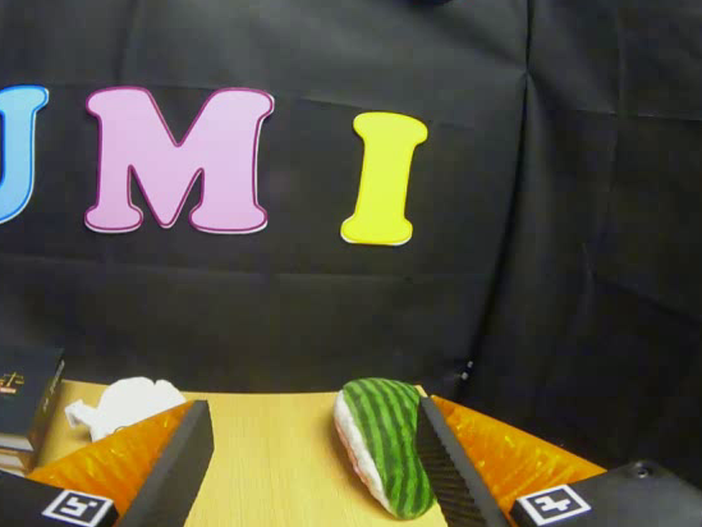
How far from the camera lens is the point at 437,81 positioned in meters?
0.830

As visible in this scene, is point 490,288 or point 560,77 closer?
point 560,77

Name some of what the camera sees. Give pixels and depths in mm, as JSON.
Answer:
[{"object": "slipper-like shoe", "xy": [385, 447], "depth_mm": 476}]

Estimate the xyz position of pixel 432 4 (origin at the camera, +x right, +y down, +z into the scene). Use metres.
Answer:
(0.201, -0.670, 0.772)

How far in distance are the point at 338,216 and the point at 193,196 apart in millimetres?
290

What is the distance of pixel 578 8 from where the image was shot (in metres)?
0.695

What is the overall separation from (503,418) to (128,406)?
880 mm

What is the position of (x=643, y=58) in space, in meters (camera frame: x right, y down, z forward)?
(0.601, -0.451, 0.586)

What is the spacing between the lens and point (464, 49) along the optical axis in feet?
2.722

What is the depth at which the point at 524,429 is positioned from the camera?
0.899 metres

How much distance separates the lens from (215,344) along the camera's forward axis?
2.698 feet

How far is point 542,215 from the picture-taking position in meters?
0.919

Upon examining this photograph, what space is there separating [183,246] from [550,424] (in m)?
0.914

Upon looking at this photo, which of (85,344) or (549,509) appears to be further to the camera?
(85,344)

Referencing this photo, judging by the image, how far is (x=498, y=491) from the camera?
8.8cm

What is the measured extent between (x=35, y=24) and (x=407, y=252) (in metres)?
0.983

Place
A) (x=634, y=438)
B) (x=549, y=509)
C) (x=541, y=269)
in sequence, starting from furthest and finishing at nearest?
(x=541, y=269) → (x=634, y=438) → (x=549, y=509)

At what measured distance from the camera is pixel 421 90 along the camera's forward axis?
82.3cm
